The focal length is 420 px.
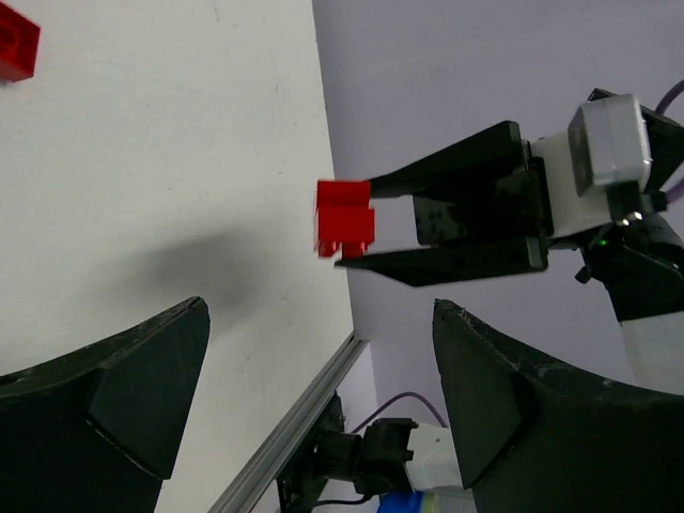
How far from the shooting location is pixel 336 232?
22.6cm

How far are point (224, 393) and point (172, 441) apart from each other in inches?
12.72

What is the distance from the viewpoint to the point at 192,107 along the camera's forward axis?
39.2 centimetres

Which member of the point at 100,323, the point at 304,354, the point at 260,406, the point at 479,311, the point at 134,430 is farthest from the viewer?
the point at 479,311

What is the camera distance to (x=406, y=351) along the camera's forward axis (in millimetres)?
827

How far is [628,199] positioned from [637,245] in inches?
4.60

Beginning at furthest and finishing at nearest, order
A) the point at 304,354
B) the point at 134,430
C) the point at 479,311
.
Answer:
the point at 479,311 → the point at 304,354 → the point at 134,430

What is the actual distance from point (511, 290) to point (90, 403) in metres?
0.738

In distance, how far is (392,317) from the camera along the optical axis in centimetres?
81.7

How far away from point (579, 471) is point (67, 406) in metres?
0.083

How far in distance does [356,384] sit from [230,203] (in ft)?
1.522

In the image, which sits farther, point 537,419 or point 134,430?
point 134,430

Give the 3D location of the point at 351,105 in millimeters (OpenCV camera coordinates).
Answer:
(30, -272, 735)

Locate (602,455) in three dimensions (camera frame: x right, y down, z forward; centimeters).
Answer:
(3.6, 2.6, 5.6)

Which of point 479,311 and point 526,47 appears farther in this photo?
point 479,311

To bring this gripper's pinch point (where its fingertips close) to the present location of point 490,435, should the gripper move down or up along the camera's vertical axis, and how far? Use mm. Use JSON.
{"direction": "down", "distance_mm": 23}

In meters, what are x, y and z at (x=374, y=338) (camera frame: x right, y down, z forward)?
(0.081, 0.156, 0.842)

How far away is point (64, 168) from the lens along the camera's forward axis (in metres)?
0.274

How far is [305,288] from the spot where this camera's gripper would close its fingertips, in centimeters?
45.6

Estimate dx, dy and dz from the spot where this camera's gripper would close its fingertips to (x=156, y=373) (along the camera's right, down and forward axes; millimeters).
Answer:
(-40, 12, -43)

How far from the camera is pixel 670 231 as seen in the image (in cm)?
30.7

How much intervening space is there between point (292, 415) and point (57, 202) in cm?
39.6

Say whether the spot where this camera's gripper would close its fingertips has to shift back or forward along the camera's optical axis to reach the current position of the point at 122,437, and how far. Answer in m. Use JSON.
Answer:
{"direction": "back", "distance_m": 0.060}

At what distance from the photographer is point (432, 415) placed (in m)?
0.843

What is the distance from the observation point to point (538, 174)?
24.7cm

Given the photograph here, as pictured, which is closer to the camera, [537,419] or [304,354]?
[537,419]

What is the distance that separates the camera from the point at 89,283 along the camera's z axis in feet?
0.943
